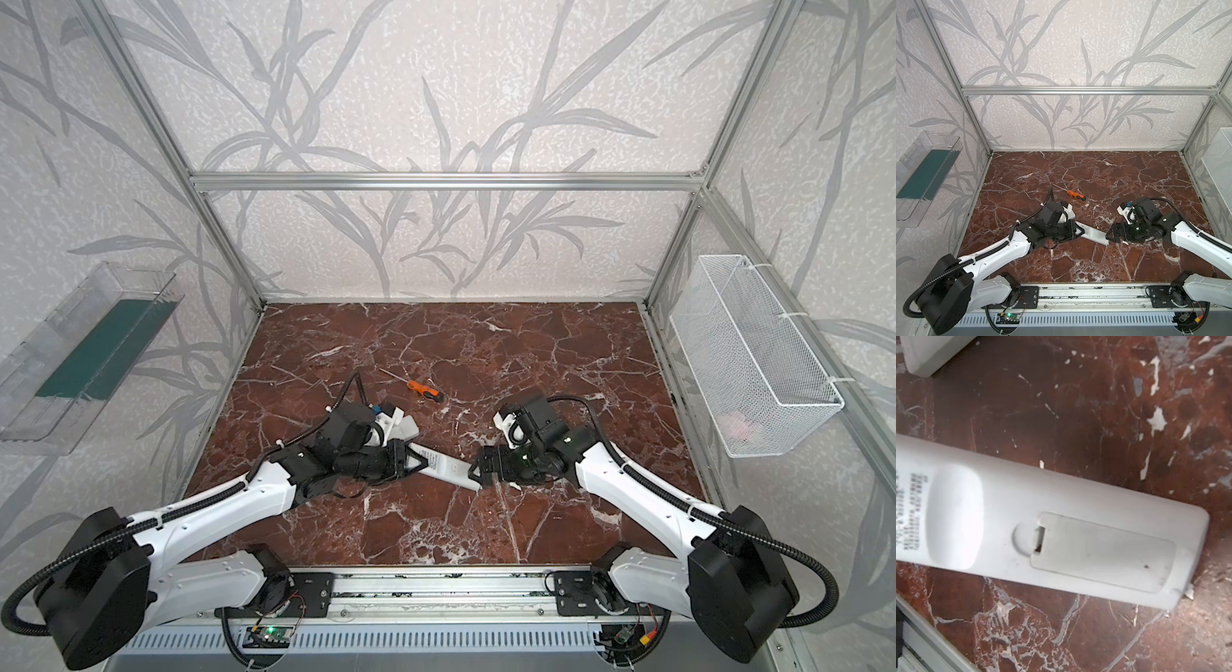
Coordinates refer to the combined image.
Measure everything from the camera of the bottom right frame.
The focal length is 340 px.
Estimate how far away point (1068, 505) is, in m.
0.138
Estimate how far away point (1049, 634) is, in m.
0.238
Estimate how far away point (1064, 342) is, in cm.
19.6
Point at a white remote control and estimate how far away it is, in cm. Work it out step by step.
Pixel: (971, 505)
Opposite edges: (956, 570), (983, 454)
Span in the image = sqrt((983 - 956)**2 + (570 - 454)**2) = 119 px
Actual span ~ 4.7 cm
Depth = focal length * actual span / span in the image = 340 * 4.7 / 119 = 13.4 cm
